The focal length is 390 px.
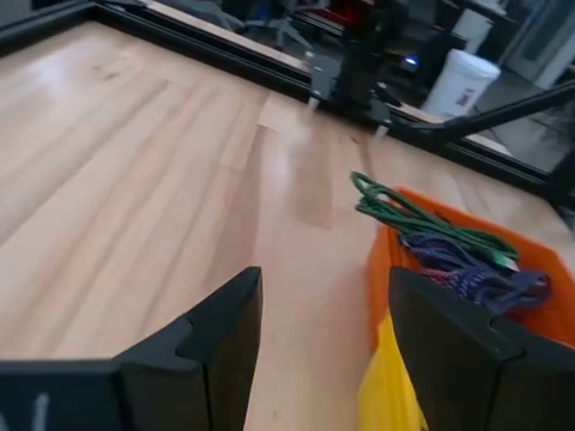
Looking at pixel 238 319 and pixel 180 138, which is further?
pixel 180 138

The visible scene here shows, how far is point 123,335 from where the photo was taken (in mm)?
209

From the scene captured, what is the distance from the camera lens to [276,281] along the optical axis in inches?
10.93

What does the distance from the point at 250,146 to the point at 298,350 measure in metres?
0.23

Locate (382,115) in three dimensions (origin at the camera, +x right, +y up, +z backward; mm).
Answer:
(137, 144, -558)

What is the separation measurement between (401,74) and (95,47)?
3761mm

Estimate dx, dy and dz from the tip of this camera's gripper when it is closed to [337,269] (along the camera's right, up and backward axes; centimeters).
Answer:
(2.8, -2.4, -20.2)

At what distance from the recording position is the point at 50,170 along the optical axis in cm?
28.2

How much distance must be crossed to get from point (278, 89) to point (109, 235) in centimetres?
36.4

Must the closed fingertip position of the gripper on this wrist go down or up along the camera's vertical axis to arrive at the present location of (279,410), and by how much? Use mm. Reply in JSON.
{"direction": "down", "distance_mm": 85}

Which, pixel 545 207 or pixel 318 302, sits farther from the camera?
pixel 545 207

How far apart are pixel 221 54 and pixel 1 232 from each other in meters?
0.39

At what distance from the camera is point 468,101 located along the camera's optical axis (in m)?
3.40

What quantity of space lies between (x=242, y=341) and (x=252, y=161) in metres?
0.32

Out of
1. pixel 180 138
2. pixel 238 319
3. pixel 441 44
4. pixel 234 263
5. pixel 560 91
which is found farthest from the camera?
pixel 441 44

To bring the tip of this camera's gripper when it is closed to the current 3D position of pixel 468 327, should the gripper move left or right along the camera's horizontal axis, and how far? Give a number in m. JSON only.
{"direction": "right", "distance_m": 0.020}

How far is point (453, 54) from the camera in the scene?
327.6 cm

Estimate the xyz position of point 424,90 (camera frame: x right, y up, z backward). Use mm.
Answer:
(1297, 1185, -3648)

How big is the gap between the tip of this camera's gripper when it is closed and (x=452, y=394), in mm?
45

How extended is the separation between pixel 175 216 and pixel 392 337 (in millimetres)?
181

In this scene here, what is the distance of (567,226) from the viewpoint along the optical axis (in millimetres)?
565

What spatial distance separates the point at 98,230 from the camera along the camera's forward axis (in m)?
0.26

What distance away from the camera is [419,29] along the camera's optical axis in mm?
470

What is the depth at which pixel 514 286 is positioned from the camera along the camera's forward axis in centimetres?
23.4

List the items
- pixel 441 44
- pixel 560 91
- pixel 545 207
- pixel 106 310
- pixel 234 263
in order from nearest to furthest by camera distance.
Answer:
1. pixel 106 310
2. pixel 234 263
3. pixel 560 91
4. pixel 545 207
5. pixel 441 44

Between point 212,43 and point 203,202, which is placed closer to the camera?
point 203,202

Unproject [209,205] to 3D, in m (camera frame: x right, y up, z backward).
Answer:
(-0.063, 0.008, -0.315)
